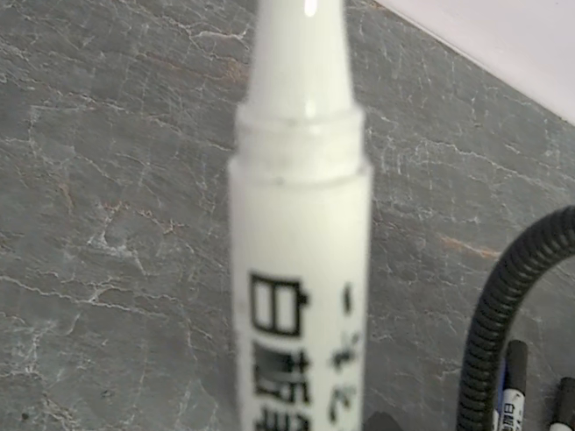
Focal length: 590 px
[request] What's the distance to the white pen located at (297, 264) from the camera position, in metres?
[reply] 0.055
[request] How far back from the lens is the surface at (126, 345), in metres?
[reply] 0.308
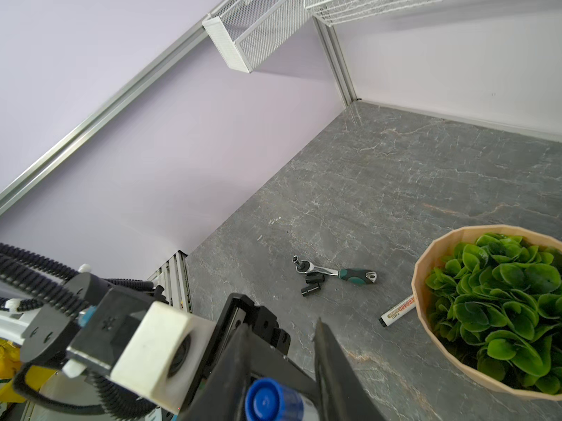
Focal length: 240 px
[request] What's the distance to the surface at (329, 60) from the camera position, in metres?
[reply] 0.689
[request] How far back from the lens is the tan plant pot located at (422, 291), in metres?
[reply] 0.261
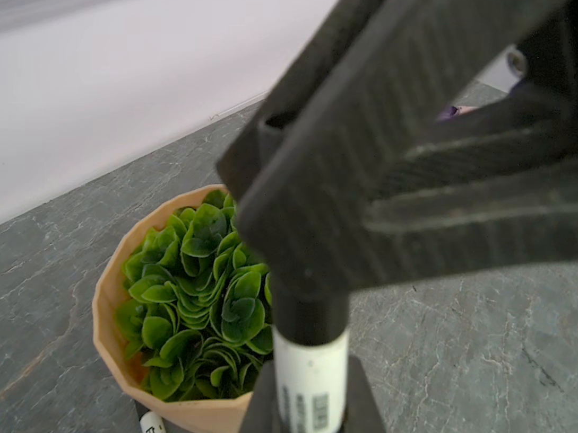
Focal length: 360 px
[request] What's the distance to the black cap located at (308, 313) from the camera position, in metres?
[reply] 0.066
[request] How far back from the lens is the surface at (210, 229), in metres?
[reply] 0.233
